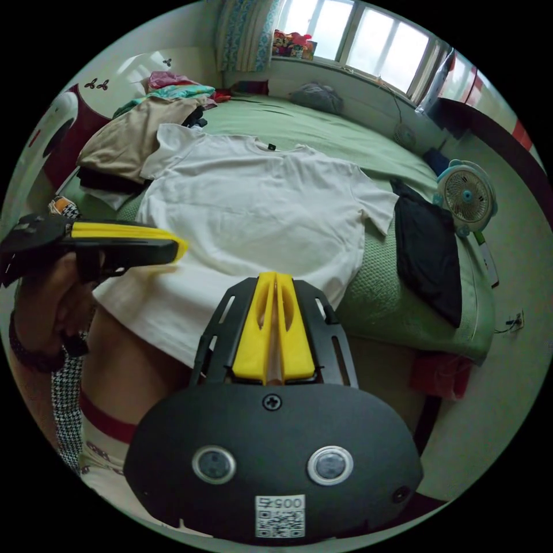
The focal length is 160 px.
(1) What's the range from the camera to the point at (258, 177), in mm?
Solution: 343
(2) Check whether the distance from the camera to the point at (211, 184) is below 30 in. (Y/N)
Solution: Y.
